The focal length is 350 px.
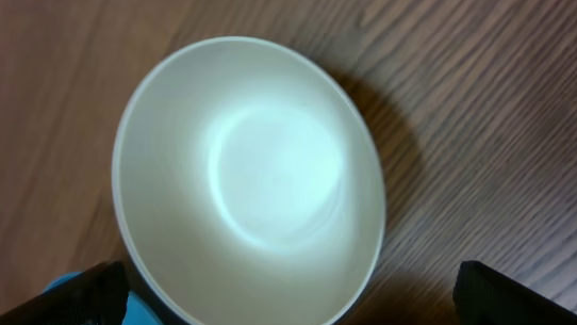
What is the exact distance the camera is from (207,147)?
0.849 feet

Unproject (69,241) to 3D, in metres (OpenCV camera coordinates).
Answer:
(-0.224, 0.081, 0.351)

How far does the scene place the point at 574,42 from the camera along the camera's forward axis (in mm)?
170

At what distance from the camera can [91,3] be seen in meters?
0.296

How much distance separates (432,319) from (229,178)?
16.5cm

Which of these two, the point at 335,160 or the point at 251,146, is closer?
the point at 335,160

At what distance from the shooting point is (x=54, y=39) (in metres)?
0.321

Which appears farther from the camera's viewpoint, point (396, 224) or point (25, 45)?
point (25, 45)

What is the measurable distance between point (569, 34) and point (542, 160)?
64 millimetres

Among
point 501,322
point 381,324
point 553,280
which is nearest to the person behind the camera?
point 501,322

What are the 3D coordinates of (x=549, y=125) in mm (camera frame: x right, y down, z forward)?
(137, -19, 179)

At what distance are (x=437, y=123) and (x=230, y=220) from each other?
0.525ft

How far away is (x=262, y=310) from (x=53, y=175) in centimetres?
26.6

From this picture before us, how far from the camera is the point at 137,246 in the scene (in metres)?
0.226

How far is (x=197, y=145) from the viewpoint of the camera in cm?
25.7

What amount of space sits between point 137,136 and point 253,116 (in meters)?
0.078

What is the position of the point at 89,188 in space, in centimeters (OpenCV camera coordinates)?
(-19.0, 2.4, 32.9)

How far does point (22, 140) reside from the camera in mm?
361

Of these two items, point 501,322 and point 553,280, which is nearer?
point 501,322

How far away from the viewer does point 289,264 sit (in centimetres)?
25.1

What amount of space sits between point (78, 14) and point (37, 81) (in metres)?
0.088

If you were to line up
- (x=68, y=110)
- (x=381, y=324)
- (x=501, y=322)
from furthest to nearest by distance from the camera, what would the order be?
(x=68, y=110) > (x=381, y=324) > (x=501, y=322)

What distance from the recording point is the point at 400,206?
0.215 meters
